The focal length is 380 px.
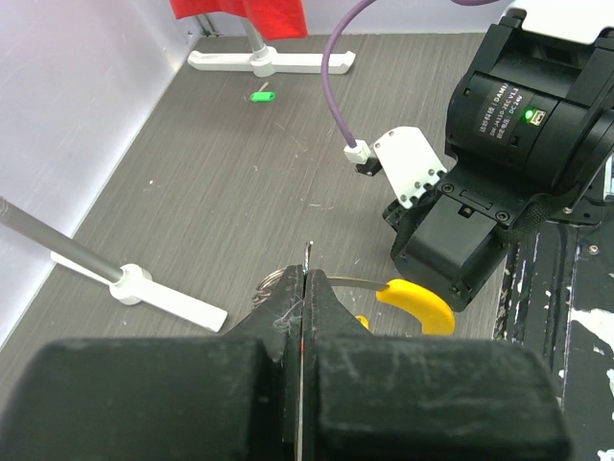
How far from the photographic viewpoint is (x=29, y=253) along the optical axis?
0.639 m

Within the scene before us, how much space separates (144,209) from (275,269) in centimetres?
28.9

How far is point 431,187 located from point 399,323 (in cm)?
19.6

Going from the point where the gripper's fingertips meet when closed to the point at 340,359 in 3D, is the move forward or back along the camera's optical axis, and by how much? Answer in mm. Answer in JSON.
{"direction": "back", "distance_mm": 114}

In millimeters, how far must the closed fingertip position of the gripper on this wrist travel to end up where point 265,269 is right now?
392

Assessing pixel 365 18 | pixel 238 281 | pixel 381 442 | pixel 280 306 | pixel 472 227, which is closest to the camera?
pixel 381 442

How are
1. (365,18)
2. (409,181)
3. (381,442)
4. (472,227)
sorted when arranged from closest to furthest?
1. (381,442)
2. (472,227)
3. (409,181)
4. (365,18)

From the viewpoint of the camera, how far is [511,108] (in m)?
0.194

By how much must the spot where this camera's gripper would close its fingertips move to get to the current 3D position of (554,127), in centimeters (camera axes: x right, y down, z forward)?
(12.5, -6.9, 3.5)

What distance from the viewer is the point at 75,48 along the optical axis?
645 mm

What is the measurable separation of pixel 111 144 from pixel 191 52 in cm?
28.6

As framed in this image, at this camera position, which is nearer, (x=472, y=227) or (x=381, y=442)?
(x=381, y=442)

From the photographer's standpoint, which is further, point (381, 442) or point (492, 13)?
point (492, 13)

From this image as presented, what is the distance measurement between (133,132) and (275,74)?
0.313 metres

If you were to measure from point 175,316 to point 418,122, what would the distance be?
1.527 ft

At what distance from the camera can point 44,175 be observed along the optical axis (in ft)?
2.099

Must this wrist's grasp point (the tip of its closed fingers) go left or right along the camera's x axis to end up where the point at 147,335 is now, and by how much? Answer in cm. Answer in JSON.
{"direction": "left", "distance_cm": 22.9}

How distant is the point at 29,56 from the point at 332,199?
530 millimetres

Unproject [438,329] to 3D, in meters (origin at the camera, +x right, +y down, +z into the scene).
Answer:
(0.069, 0.052, 0.198)

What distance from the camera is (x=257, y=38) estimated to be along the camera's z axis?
67.4 cm

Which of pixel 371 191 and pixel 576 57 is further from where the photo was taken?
pixel 371 191

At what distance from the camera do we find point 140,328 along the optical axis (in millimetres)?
549

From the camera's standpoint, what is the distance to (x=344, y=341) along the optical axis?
36 mm

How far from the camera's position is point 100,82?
69.6 centimetres

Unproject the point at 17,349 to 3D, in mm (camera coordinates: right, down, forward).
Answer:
(-464, 187, 596)

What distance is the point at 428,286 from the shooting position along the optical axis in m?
0.240

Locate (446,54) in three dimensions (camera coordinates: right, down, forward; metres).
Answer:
(0.234, -0.298, 0.625)
